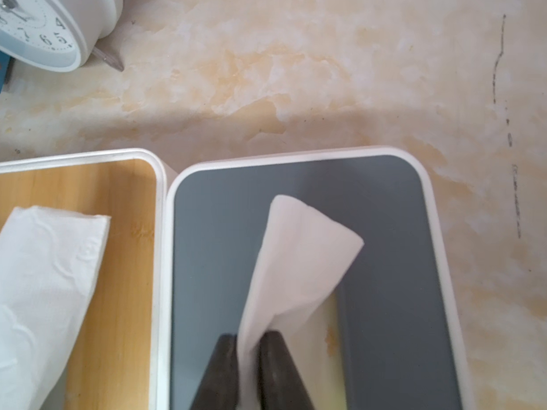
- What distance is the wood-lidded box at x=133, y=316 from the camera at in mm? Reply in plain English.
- 134 mm, roughly.
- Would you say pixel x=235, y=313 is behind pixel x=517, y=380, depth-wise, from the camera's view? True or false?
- False
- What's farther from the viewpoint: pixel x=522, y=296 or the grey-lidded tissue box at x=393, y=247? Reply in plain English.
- Pixel x=522, y=296.
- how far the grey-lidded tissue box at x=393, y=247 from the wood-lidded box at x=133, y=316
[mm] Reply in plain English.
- 119 mm or so.
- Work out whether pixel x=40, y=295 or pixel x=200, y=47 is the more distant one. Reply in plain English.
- It's pixel x=200, y=47.
